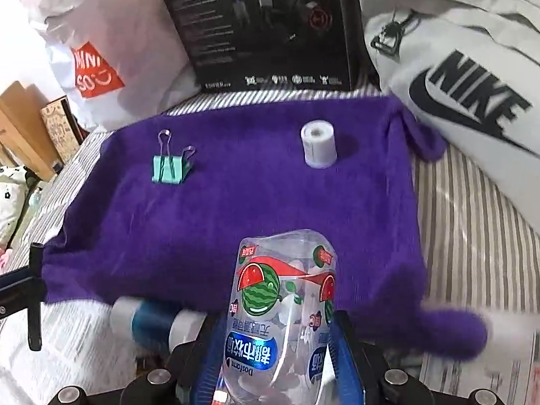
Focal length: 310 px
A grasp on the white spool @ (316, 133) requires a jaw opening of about 27 mm.
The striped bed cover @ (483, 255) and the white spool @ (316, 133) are 173 mm apart.
